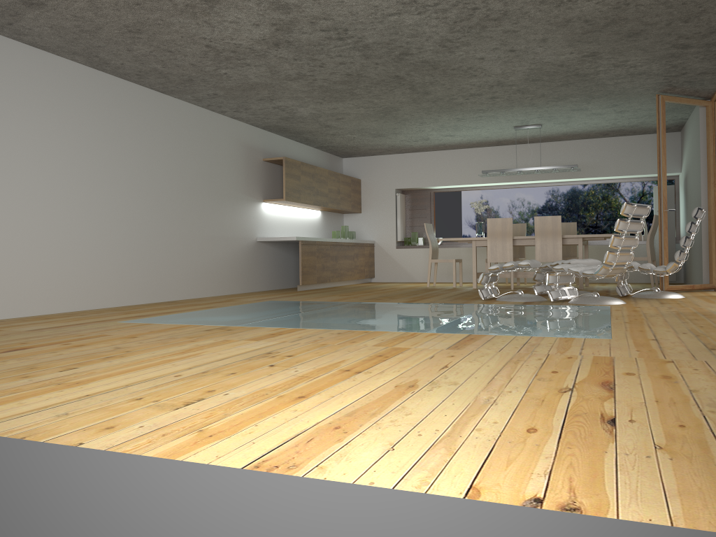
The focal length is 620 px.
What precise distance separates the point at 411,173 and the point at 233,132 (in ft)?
13.5

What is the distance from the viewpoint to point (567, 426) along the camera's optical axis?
1.78 metres

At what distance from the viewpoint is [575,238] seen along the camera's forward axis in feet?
28.3

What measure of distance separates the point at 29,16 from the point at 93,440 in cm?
445

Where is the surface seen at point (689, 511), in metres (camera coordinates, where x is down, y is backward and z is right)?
(0.50, -1.18, 0.63)

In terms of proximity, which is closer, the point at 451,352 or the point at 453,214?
the point at 451,352

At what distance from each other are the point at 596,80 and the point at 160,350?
5.77 meters

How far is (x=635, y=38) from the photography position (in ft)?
18.5

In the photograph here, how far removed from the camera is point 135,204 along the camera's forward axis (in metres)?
6.84

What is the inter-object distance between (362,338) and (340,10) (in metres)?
2.70

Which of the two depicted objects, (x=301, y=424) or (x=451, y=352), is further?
(x=451, y=352)

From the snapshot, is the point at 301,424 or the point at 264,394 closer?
the point at 301,424

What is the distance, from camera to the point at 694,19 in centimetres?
521

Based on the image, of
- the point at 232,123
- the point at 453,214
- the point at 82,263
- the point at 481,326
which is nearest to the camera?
the point at 481,326

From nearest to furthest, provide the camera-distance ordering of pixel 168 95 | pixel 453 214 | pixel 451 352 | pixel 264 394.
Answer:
pixel 264 394 → pixel 451 352 → pixel 168 95 → pixel 453 214

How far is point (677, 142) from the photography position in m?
7.65

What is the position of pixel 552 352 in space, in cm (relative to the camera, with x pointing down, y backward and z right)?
(52, -311, 98)

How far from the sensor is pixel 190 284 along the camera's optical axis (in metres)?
7.72

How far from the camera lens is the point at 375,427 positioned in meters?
1.79

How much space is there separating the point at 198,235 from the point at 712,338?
5.99m

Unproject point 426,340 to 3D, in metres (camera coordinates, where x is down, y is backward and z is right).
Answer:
(0.53, -3.61, 0.40)

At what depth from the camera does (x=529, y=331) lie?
3.96m

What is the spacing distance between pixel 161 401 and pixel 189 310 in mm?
3888
